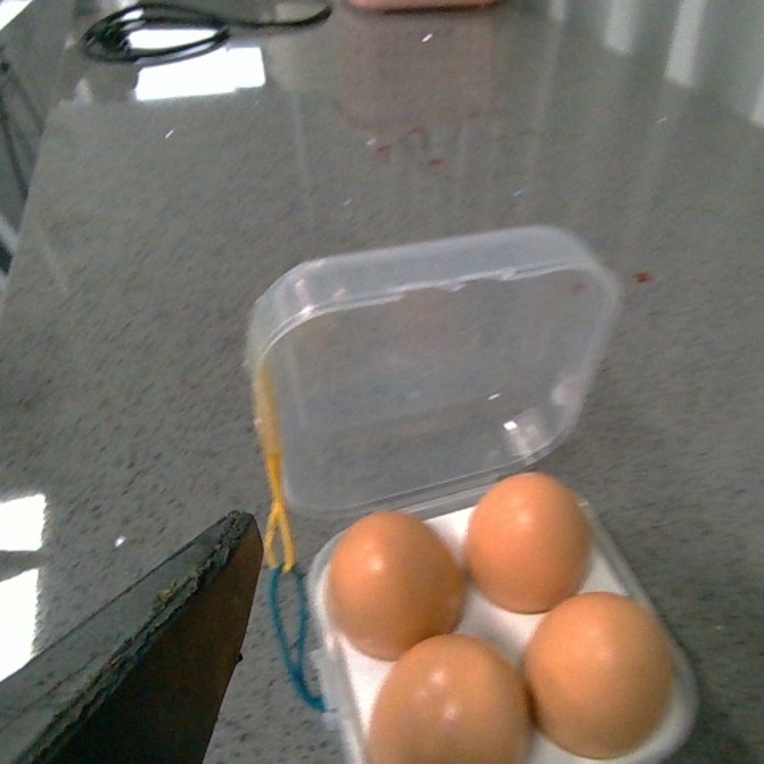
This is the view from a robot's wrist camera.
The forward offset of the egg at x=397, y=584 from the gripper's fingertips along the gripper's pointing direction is 0.055 metres.
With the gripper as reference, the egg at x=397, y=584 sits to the left.
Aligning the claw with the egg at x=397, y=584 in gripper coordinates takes 0.025 metres left and 0.071 metres down.
